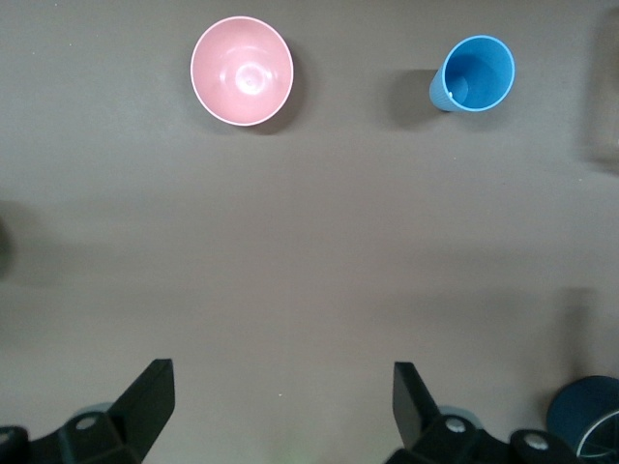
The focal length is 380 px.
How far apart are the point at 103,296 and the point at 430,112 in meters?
0.590

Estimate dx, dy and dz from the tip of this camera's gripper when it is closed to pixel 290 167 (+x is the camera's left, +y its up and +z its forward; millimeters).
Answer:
(21, 158, 398)

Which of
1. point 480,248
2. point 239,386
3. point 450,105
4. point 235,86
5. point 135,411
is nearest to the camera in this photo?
point 135,411

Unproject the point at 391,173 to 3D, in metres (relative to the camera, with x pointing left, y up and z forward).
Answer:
(-0.118, 0.089, 0.557)

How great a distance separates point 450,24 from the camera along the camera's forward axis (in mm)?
517

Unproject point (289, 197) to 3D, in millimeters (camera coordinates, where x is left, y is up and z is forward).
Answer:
(34, 54, 570)

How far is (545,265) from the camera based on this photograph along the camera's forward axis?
57.4 centimetres

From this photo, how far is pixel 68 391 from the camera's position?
0.649 m

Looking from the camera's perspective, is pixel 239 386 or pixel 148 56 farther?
pixel 239 386

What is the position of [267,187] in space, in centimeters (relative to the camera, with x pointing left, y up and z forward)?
(6.7, 7.1, 56.9)

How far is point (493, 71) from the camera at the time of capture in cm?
45.8

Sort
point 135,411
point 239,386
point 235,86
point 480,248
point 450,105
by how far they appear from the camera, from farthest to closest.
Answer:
point 239,386, point 480,248, point 235,86, point 450,105, point 135,411

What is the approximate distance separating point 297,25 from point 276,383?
0.558m

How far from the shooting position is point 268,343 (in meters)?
0.616

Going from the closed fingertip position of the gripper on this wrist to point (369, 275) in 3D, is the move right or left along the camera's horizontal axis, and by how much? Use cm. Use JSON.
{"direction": "right", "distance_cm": 10.2}

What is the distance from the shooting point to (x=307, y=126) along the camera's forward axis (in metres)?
0.550

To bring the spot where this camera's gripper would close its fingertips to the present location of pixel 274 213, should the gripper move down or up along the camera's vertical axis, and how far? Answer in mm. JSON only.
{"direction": "up", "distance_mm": 91}

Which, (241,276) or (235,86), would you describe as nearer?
(235,86)

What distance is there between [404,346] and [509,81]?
0.409 m

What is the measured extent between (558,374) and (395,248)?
0.346 m

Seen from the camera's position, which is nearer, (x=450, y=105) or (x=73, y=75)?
(x=450, y=105)

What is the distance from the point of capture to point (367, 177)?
56.0 centimetres

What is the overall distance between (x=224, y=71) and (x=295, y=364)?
18.42 inches

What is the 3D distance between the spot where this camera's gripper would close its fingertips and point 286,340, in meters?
0.466

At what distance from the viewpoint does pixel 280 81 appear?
0.518 m

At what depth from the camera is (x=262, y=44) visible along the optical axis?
50.8 cm

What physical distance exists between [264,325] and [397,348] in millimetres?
221
